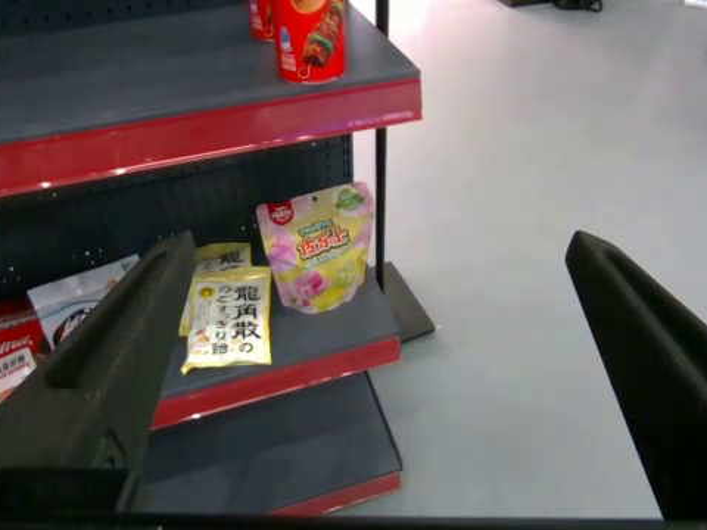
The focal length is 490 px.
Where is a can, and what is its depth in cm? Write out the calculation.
Pixel: (308, 28)
Endpoints: (276, 41), (345, 41)
Size in the image = 345 − 276 = 69 px
Actual size ≈ 6.3 cm
Distance = focal length × actual size / size in the image = 490 × 6.3 / 69 = 44.7 cm
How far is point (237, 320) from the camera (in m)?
0.777
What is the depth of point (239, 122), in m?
0.440
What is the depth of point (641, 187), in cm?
203.1
